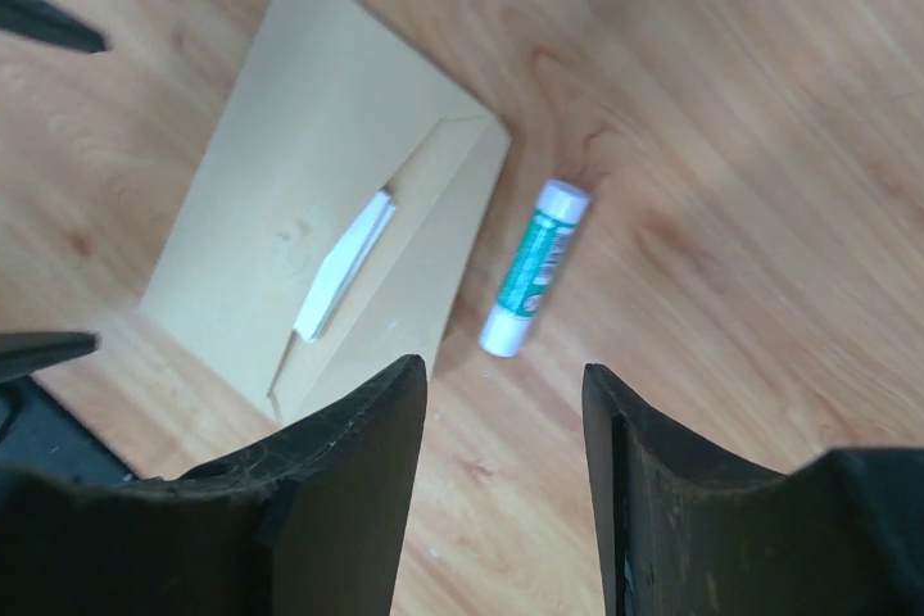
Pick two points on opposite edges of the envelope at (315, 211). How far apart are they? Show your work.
Real span ≈ 14.6 cm
Opposite edges: (202, 164), (461, 273)
Apparent span = √((461 - 202)² + (273 - 164)²) = 281 px
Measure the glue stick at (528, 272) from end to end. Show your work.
Real span ≈ 8.5 cm
Opposite edges: (491, 353), (570, 185)
Apparent span = √((570 - 491)² + (353 - 185)²) = 186 px
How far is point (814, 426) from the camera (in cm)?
25.1
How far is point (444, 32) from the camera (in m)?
0.23
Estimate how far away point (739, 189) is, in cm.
22.5
